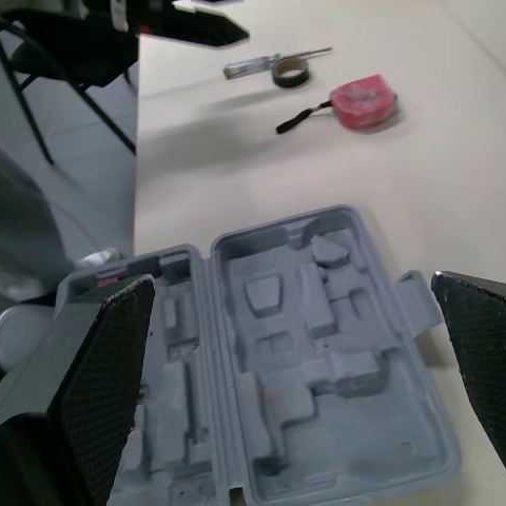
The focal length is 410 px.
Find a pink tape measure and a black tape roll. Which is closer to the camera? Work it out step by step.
Pink tape measure: at (365, 102), depth ≈ 39.9 cm
Black tape roll: at (290, 71), depth ≈ 48.7 cm
Compare the depths: 39.9 < 48.7
Answer: pink tape measure
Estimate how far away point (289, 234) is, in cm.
33.1
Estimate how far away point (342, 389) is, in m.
0.262
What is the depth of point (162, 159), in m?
0.440
